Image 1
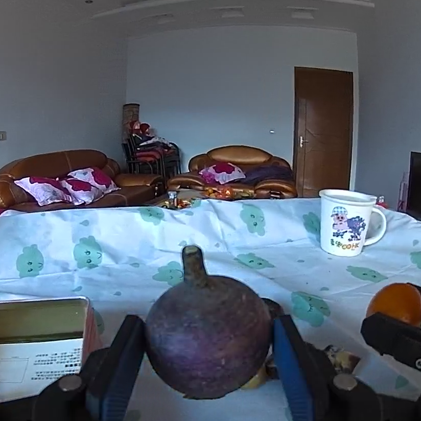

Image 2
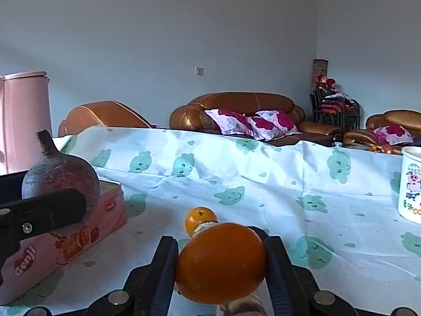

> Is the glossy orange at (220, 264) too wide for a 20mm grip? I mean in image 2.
yes
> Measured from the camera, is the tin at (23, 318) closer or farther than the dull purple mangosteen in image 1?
farther
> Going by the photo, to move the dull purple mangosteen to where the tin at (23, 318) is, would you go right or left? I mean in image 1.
left
